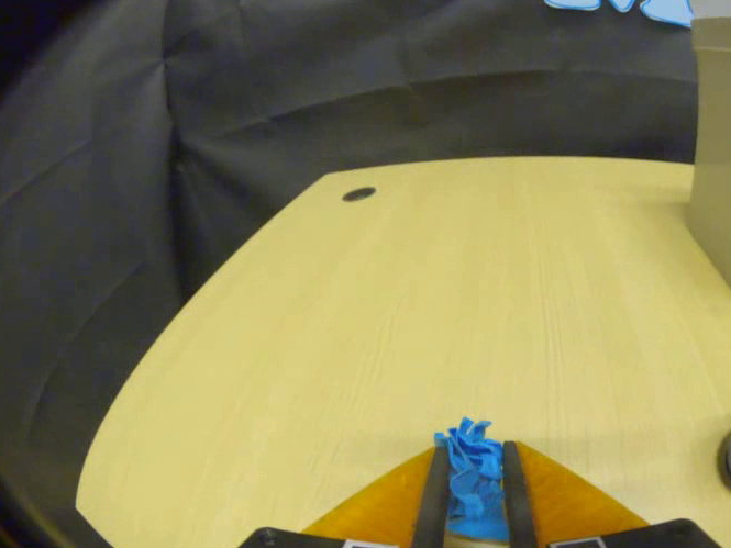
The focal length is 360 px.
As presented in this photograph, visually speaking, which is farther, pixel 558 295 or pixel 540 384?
pixel 558 295

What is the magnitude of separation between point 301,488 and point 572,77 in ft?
2.449

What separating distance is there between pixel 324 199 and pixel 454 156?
0.945 feet

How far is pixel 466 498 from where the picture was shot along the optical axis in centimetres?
10.8

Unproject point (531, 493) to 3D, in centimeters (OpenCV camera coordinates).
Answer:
(4.8, 8.1, 8.3)

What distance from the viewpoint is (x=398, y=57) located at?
1.860 ft

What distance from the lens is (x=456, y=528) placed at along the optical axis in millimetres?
104

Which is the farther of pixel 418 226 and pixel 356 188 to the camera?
pixel 356 188

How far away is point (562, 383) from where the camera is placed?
7.23 inches

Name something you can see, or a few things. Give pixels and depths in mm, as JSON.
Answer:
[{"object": "desk", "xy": [473, 300], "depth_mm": 275}, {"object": "crumpled paper", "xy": [473, 476], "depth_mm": 118}]

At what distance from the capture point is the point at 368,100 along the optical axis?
65.3 cm

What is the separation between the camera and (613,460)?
12.8 centimetres

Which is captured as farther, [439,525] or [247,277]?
[247,277]

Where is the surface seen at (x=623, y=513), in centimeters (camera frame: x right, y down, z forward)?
(6.7, 7.9, 5.6)

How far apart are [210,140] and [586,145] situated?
0.896 m

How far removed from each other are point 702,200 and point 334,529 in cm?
41.5

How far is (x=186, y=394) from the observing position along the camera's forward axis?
0.908ft

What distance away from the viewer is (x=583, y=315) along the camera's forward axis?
22.4 centimetres
